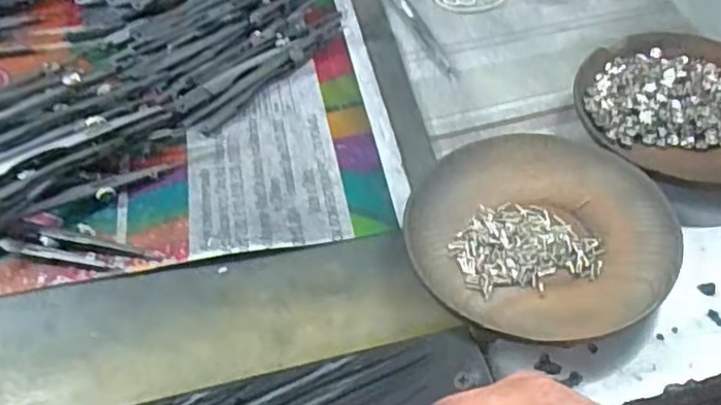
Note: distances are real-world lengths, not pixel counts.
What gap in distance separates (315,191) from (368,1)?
0.164 meters

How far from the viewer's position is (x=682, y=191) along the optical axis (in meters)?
0.308

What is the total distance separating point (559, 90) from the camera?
37.1 centimetres

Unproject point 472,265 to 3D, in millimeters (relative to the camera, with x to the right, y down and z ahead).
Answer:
(48, 27, 282)

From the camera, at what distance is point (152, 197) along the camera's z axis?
33.2 cm

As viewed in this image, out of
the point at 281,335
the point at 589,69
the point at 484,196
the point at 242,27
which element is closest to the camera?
the point at 281,335

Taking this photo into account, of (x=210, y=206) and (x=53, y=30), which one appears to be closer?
(x=210, y=206)

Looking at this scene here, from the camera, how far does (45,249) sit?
0.307 metres

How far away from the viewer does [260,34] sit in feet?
1.306

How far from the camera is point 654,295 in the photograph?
0.855 ft

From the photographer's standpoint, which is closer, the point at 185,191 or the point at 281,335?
the point at 281,335

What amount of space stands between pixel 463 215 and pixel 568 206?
0.165ft

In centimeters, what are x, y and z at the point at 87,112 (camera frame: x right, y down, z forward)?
(-12.8, -4.2, 34.9)

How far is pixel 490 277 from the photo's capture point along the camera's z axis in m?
0.277

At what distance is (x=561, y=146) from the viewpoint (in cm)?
32.5

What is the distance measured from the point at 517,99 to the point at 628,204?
99 mm

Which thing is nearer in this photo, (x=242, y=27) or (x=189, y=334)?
(x=189, y=334)

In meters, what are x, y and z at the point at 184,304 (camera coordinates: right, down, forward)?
(-0.071, 0.043, 0.288)

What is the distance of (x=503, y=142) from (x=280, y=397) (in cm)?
16.3

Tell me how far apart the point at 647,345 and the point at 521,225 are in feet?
0.248

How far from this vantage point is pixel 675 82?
13.38 inches

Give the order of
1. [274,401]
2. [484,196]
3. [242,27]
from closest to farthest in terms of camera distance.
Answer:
1. [274,401]
2. [484,196]
3. [242,27]
